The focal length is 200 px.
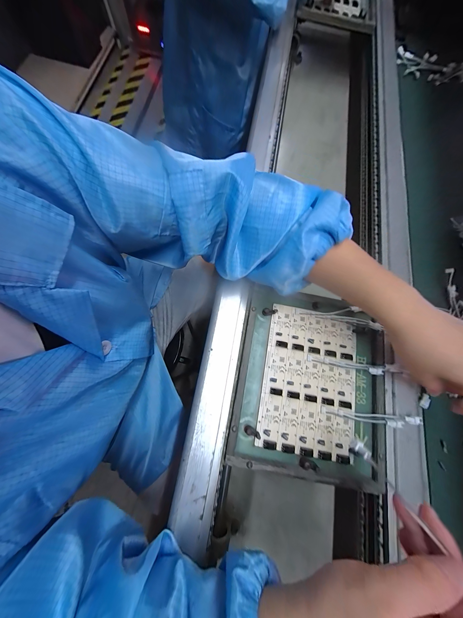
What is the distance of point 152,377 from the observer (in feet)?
1.445

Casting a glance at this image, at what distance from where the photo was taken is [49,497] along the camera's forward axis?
20.1cm

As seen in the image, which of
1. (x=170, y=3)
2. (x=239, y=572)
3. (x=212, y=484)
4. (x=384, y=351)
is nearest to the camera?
(x=239, y=572)

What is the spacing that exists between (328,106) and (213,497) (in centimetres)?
94.8

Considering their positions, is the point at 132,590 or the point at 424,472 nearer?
the point at 132,590

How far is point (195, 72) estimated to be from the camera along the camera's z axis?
1.931 feet

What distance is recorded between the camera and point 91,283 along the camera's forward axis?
0.218m

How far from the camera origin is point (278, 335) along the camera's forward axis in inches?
11.47

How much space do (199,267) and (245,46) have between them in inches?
23.60

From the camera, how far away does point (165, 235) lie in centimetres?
23.6

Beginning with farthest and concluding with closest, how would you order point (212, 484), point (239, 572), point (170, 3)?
point (170, 3) > point (212, 484) > point (239, 572)

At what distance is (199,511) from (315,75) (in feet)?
3.535

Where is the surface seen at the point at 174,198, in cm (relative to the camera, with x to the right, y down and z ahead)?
(-5.4, -10.5, 18.8)

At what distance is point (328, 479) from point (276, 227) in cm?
30.6

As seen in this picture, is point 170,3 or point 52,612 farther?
point 170,3

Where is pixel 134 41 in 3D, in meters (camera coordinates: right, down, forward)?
(-0.668, -1.851, 1.363)

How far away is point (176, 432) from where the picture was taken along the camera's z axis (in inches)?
18.16

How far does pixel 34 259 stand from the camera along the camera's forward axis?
15.5cm

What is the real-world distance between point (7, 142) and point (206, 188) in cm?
13.8

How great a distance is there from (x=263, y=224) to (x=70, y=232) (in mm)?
185

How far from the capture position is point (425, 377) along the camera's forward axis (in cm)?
21.5

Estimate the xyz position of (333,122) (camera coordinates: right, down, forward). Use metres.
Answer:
(0.306, -0.561, 0.593)

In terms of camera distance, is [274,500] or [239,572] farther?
[274,500]
